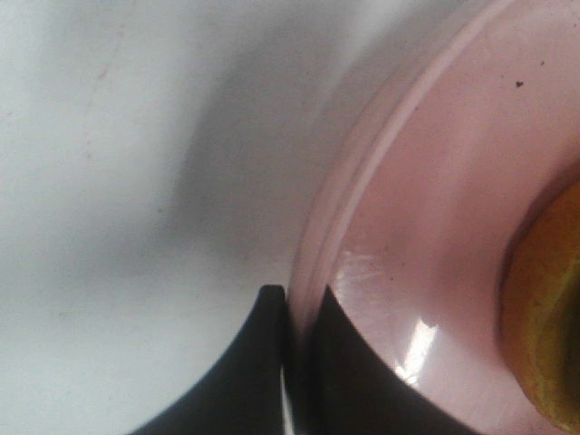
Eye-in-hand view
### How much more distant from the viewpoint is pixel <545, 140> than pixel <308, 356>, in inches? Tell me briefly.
Roughly 1 inch farther from the camera.

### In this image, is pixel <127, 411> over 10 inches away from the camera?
No

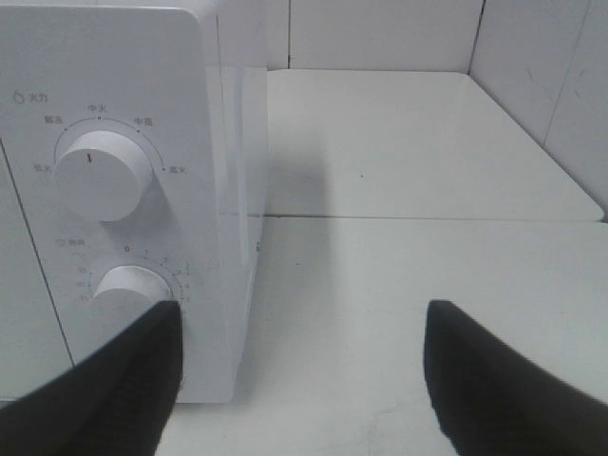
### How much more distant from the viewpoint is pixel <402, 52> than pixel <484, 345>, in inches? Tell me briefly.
Roughly 35 inches farther from the camera.

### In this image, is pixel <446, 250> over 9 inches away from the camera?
Yes

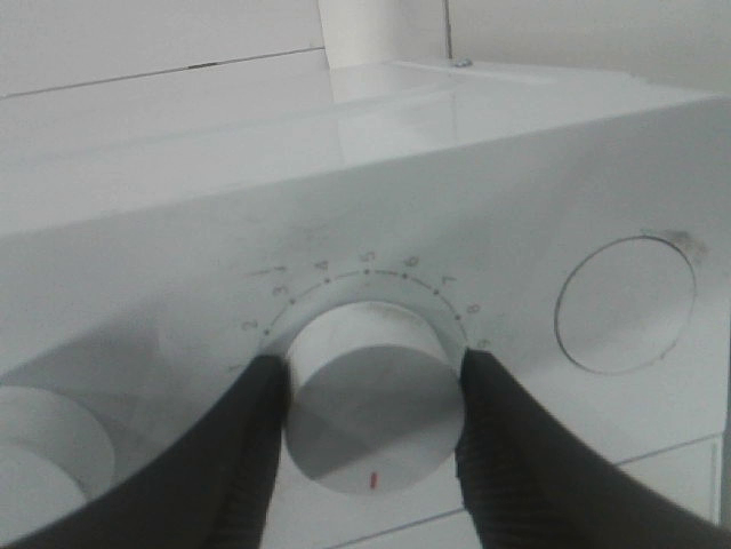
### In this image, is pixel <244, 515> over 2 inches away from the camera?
Yes

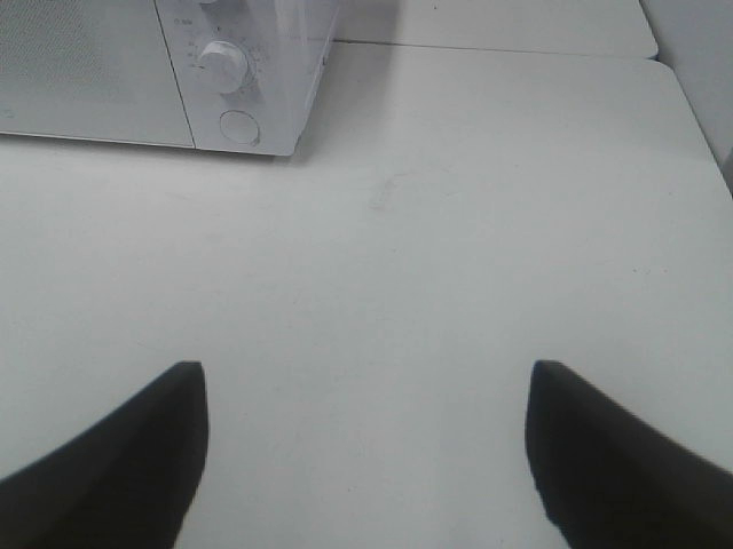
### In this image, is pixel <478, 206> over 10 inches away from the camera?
Yes

